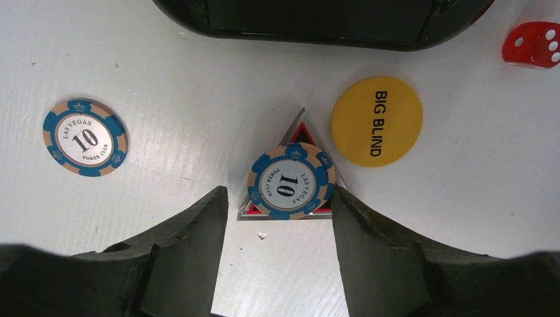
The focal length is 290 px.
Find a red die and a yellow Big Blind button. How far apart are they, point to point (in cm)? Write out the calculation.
Red die: at (531, 49), depth ≈ 12.6 cm
Yellow Big Blind button: at (378, 115), depth ≈ 14.5 cm
Offset across the image ≈ 6.8 cm
Depth offset = 14.5 - 12.6 = 1.9 cm
Distance = √(offset across the image² + depth offset²) = √(6.8² + 1.9²) = 7.1 cm
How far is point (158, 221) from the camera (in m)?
0.165
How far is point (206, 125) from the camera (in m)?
0.146
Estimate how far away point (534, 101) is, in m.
0.149
